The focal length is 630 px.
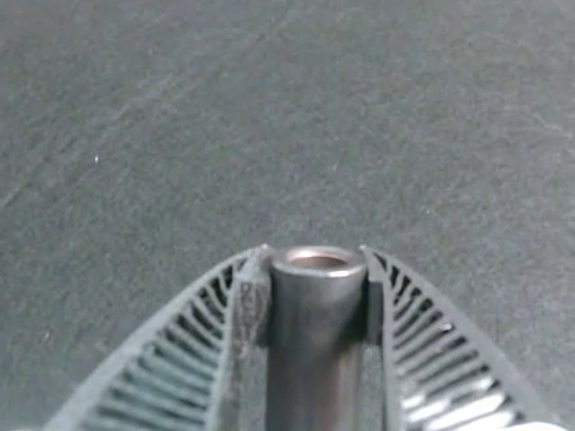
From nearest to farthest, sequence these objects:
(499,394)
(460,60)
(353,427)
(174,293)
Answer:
(499,394), (353,427), (174,293), (460,60)

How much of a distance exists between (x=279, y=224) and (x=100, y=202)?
2.85 inches

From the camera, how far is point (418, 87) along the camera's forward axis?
0.308m

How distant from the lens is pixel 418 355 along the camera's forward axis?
0.100m

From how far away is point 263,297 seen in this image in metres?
0.123

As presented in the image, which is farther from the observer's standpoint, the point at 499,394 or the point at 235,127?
the point at 235,127

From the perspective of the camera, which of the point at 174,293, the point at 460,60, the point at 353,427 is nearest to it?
the point at 353,427

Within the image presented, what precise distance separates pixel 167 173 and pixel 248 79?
0.220ft

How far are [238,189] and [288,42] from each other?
98 mm

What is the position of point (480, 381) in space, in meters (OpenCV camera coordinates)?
(0.028, 0.024, 0.094)

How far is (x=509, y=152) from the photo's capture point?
0.953 ft

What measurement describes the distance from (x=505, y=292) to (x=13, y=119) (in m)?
0.219

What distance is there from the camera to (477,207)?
0.271 meters

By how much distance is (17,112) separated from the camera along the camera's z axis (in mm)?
279

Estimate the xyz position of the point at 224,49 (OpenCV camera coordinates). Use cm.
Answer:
(-3.2, -8.4, 31.3)

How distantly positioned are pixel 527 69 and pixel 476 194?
0.096 meters

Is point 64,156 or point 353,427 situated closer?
point 353,427

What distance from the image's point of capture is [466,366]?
0.096 meters

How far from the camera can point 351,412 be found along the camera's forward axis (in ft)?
0.428

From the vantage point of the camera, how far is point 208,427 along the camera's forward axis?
88 millimetres

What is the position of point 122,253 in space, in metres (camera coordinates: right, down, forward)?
(-0.063, 0.014, 0.248)

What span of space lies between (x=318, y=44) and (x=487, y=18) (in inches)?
4.04
